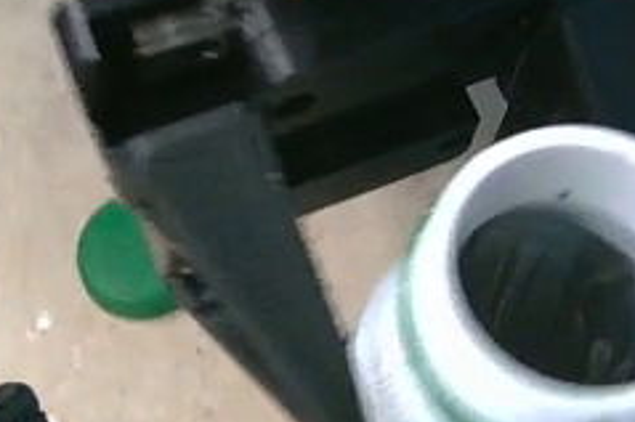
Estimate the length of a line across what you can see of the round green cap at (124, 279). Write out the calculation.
Actual span ≈ 3.6 cm
Endpoints: (95, 214), (141, 318)
Span in the image = √((141 − 95)² + (318 − 214)²) = 114 px
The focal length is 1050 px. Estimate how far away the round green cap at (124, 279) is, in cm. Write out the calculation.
Depth = focal length × actual span / span in the image = 1050 × 3.6 / 114 = 33.2 cm
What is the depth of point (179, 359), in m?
0.311
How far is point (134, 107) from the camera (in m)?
0.172
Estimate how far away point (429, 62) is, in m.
0.184
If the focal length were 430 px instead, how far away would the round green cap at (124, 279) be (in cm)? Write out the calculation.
Depth = focal length × actual span / span in the image = 430 × 3.6 / 114 = 13.6 cm
